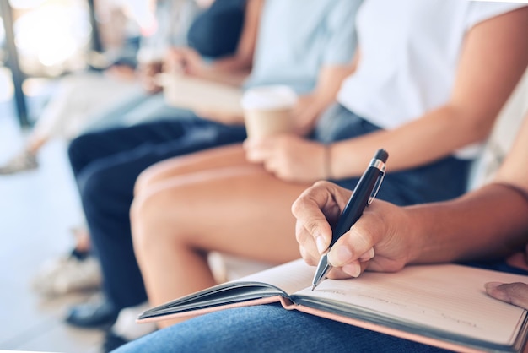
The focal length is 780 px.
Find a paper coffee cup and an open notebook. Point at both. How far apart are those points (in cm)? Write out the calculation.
Paper coffee cup: pixel (268, 110), depth ≈ 120.2 cm
Open notebook: pixel (201, 95), depth ≈ 166.2 cm
Difference across the image ≈ 15.9 cm
Depth difference = 166.2 − 120.2 = 46.0 cm
Total distance = √(difference across the image² + depth difference²) = √(15.9² + 46.0²) = 48.7 cm
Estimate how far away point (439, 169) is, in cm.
110.2
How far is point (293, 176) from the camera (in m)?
1.134
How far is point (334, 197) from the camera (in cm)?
88.0
